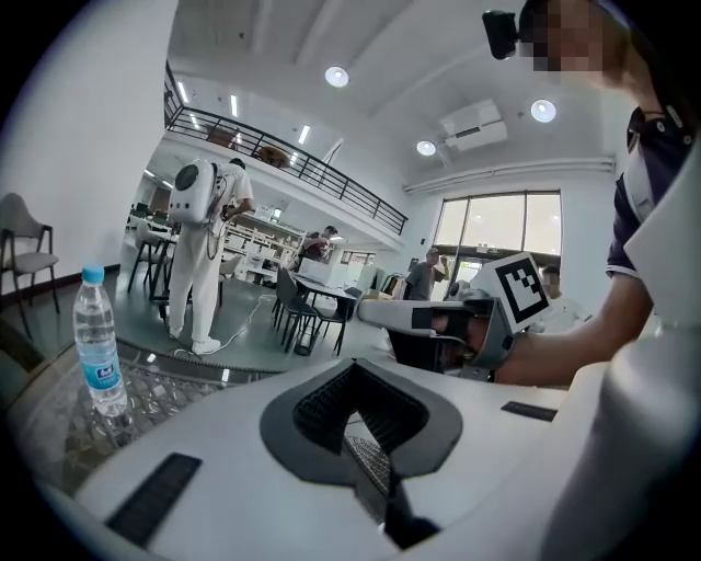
Q1. distance point 483,259 and point 326,193
A: 2.79 metres
B: 3.93 metres
A1. B

Q2. I want to know how far point 483,259 is from the camera.
A: 1.28 metres
B: 0.81 metres
C: 2.02 metres
D: 3.17 metres
A2. D

Q3. Between point 408,192 and point 326,193, which is nearer the lens?
A: point 326,193
B: point 408,192
A3. A

